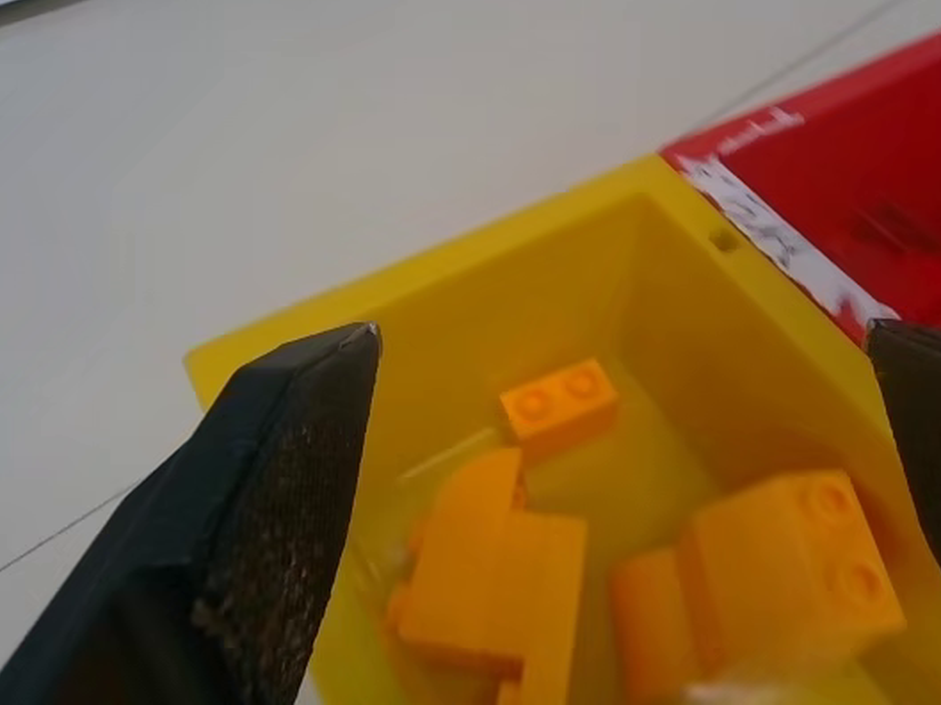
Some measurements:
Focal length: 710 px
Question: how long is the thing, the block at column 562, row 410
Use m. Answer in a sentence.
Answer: Measured along its longest side, the block at column 562, row 410 is about 0.030 m.

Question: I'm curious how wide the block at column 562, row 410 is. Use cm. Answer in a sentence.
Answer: The block at column 562, row 410 has a width of 2.1 cm.

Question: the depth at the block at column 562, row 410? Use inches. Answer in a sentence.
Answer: The camera is separated from the block at column 562, row 410 by 7.4 in.

